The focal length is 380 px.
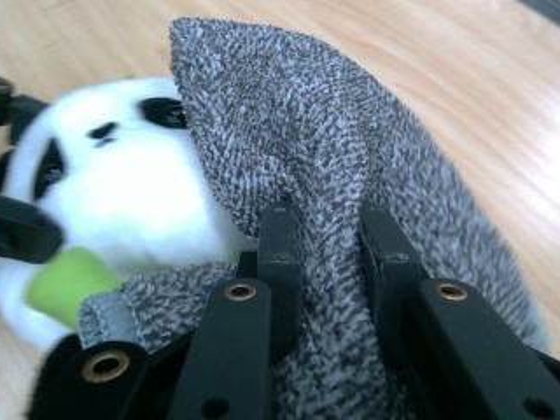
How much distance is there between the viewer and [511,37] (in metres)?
0.284

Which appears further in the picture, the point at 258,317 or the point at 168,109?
the point at 168,109

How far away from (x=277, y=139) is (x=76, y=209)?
0.064 meters

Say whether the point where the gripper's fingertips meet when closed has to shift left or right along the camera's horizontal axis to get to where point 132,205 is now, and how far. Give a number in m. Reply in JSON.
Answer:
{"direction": "left", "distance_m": 0.056}

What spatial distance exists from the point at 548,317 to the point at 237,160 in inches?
7.97

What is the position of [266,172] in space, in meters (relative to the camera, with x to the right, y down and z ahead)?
(-0.003, -0.009, 0.092)

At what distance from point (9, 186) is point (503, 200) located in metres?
0.256

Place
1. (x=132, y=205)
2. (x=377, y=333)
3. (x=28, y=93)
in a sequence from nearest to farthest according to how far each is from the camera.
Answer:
(x=377, y=333), (x=132, y=205), (x=28, y=93)

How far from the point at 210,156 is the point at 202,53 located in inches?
1.68

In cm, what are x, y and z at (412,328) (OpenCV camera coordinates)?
(2.5, 2.2, 7.1)

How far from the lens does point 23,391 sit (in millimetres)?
189

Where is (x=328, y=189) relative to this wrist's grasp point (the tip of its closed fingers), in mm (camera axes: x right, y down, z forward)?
(-1, -11, -25)

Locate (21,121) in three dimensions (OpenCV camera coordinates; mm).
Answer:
(-111, -38, 165)

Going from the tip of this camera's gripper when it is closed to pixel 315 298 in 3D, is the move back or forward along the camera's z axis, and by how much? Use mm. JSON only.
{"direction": "back", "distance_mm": 36}

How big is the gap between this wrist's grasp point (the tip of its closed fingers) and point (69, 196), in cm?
8.1

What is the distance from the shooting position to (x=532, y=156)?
242 mm

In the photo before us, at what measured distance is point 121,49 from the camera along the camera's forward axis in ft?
0.910

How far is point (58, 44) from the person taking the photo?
0.917ft

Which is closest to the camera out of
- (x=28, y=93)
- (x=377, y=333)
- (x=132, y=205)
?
(x=377, y=333)

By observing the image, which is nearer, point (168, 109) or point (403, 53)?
point (168, 109)

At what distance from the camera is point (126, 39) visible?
28.2 cm

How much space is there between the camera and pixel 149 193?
0.118 metres

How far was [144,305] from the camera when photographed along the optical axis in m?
0.076

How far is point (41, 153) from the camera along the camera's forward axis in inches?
5.48

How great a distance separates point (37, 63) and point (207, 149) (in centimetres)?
24.9

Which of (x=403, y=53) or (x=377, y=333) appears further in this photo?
(x=403, y=53)

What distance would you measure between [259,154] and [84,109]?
0.081 m
